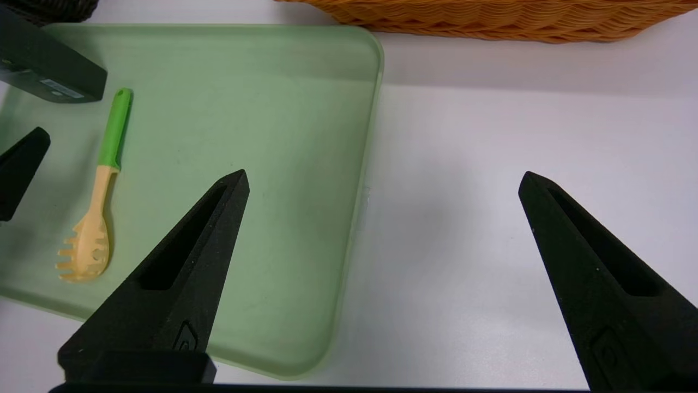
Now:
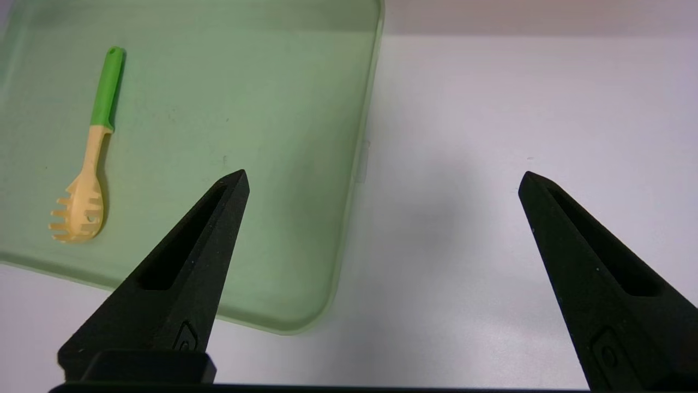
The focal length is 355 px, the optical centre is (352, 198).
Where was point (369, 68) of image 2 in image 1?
[370, 115]
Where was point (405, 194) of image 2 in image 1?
[405, 240]
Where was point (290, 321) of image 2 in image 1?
[293, 365]
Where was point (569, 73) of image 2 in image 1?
[562, 125]
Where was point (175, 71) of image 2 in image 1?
[181, 113]
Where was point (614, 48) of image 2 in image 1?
[605, 102]
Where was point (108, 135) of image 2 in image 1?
[114, 175]
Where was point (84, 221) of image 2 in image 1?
[90, 262]
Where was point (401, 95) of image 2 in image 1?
[400, 143]
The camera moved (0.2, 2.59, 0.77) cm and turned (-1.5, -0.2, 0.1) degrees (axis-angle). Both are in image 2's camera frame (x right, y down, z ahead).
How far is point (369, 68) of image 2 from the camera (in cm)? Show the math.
In image 1: (370, 115)
Lens distortion: small
With the camera's turn undone = (370, 115) rotated by (1.5, 0.2, -0.1) degrees = (371, 105)
Parallax in y = 105 − 68 = 37 px
Pixels from centre = 105 − 198 = -93 px
Depth = (focal length × move down − pixels from centre × move ahead) ÷ parallax = (355 × 2.59 − (-93) × 0.77) ÷ 37 = (919.45 − (-71.61)) ÷ 37 = 991.06 ÷ 37 = 26.8 cm
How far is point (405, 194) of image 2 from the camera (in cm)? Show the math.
In image 1: (405, 240)
Lens distortion: small
With the camera's turn undone = (405, 240) rotated by (1.5, 0.2, -0.1) degrees = (406, 231)
Parallax in y = 231 − 194 = 37 px
Pixels from centre = 231 − 198 = 33 px
Depth = (focal length × move down − pixels from centre × move ahead) ÷ parallax = (355 × 2.59 − 33 × 0.77) ÷ 37 = (919.45 − 25.41) ÷ 37 = 894.04 ÷ 37 = 24.2 cm
